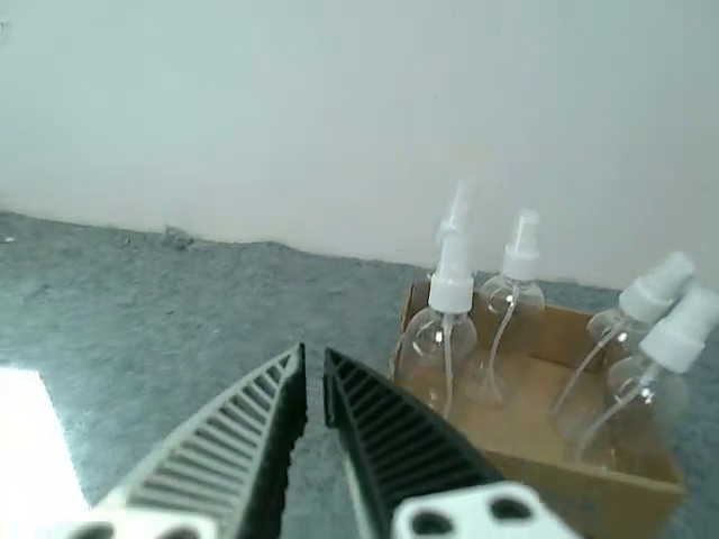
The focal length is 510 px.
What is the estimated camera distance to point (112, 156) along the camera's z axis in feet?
1.724

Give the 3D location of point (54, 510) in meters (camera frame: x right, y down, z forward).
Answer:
(-0.165, 0.131, 0.276)

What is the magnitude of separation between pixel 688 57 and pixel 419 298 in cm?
31.6

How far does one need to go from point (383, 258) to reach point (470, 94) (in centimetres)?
18.5

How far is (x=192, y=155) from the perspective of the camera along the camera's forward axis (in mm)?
519

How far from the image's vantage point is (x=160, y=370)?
36.8 centimetres

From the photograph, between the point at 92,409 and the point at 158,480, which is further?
the point at 92,409

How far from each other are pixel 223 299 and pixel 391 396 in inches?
14.21

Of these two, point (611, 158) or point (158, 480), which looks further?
point (611, 158)

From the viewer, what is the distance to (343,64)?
1.523 feet

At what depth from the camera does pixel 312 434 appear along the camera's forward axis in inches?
13.40

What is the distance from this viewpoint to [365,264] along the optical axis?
1.716 feet

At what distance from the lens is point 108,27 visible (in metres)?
0.459

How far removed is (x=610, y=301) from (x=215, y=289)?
15.70 inches

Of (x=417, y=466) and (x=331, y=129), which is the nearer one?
(x=417, y=466)

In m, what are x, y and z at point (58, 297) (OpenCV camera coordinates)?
(-0.244, 0.022, 0.416)

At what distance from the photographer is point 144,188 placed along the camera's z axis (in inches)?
21.30
